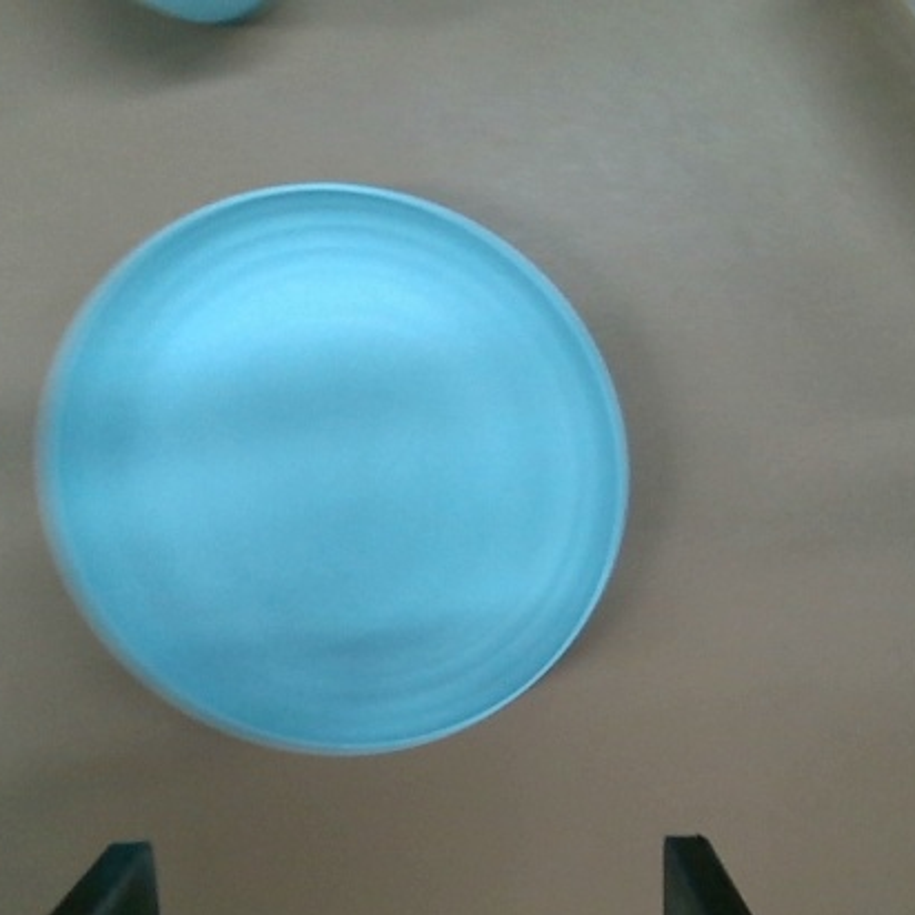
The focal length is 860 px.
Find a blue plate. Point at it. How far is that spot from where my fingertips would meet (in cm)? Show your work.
Where the fingertips would meet: pixel (413, 849), depth: about 16.4 cm
Blue plate: pixel (336, 467), depth: about 30.7 cm
Ahead = object depth - fingertip depth = 30.7 - 16.4 = 14.3 cm
Right of the fingertips: about -3.7 cm
Down from the fingertips: about -8.4 cm
Straight-line distance = sqrt(ahead^2 + right^2 + down^2) = sqrt(14.3^2 + (-3.7)^2 + (-8.4)^2) = 17.0 cm
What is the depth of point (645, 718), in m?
0.338
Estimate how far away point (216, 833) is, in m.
0.352
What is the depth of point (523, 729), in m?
0.340
